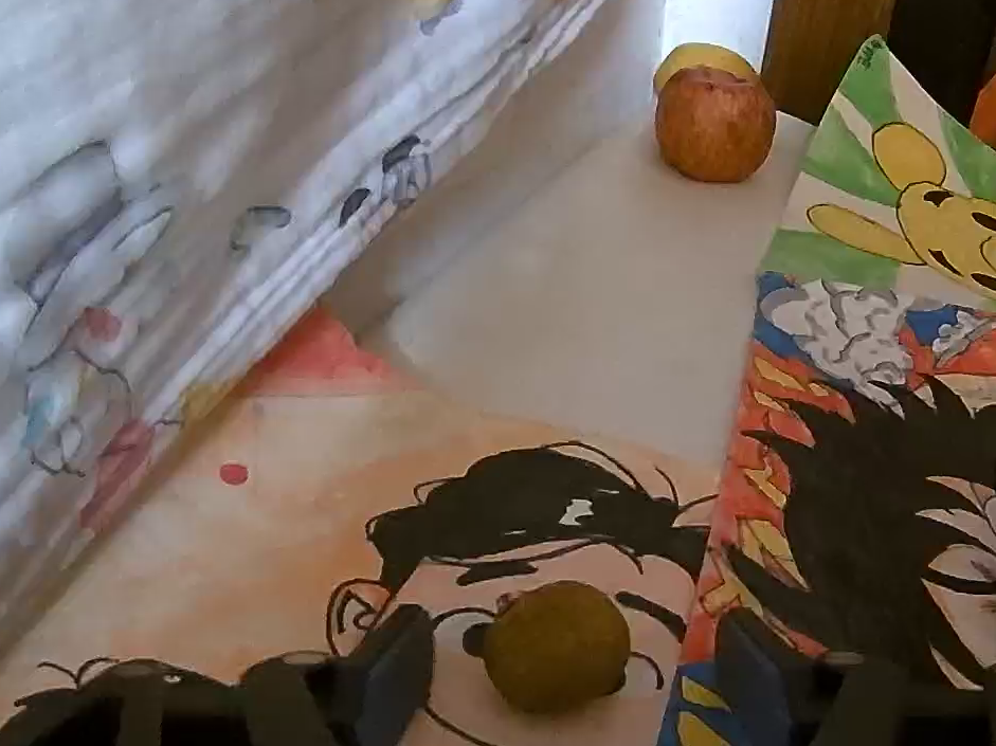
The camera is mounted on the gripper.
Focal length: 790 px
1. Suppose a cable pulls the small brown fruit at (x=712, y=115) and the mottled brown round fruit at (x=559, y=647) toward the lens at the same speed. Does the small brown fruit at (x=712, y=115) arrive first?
No
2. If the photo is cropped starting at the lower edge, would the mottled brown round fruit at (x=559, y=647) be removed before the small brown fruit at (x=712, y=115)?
Yes
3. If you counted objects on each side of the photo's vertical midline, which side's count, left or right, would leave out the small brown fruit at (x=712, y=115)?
Left
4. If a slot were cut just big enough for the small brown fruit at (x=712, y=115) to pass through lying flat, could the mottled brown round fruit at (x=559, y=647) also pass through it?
Yes
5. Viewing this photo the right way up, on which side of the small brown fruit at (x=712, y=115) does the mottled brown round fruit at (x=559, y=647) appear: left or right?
Left
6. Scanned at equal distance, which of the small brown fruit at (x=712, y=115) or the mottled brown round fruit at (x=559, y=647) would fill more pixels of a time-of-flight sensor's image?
The small brown fruit
